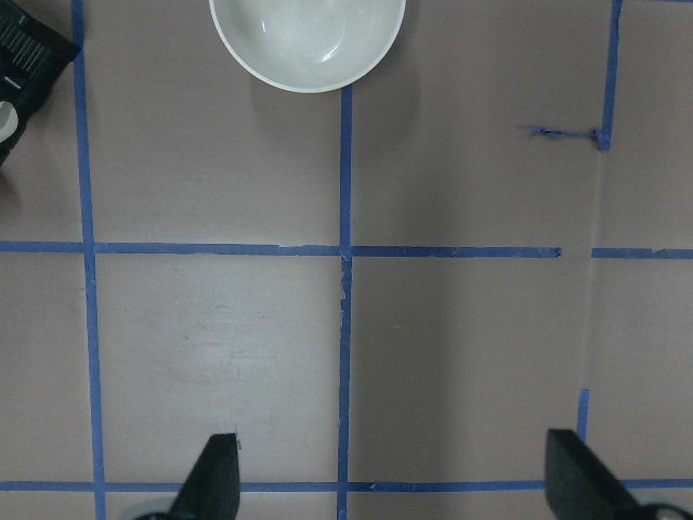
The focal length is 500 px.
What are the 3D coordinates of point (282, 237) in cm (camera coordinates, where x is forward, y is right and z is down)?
(47.1, -6.3, -2.3)

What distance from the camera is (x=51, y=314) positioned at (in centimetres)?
47.2

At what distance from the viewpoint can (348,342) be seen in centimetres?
48.5

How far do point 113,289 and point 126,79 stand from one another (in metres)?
0.19

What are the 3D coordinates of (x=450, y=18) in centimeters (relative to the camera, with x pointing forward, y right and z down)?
(45.1, 9.1, -21.9)

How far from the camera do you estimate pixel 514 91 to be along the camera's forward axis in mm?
461

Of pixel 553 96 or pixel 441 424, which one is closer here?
pixel 553 96

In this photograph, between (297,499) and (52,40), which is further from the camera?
(297,499)

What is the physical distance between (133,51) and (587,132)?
420 mm

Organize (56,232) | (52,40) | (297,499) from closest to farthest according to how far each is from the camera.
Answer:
(52,40), (56,232), (297,499)

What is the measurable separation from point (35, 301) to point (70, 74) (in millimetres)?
211

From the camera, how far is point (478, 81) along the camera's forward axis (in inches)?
18.07

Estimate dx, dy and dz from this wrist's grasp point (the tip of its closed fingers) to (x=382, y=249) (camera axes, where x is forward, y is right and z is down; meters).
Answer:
(0.315, 0.019, -0.069)

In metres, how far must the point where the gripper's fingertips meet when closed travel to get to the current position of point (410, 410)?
0.35

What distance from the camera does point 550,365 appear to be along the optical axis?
49.5cm

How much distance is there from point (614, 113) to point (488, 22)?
0.14 meters

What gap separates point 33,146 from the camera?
0.45 m

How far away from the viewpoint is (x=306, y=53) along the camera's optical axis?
444mm

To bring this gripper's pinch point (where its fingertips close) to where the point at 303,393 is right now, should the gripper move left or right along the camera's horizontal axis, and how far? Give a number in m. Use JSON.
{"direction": "left", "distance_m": 0.057}

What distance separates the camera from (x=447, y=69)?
457 millimetres

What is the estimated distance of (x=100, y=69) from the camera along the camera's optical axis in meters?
0.45

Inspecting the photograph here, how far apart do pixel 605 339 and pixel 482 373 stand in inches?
4.96

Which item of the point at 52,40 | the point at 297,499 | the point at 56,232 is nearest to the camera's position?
the point at 52,40

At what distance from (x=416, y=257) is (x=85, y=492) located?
39.9 cm

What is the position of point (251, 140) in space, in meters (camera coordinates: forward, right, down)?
(0.459, -0.089, -0.111)

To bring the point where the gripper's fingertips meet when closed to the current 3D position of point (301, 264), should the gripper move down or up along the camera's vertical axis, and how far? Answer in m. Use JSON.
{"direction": "up", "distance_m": 0.055}
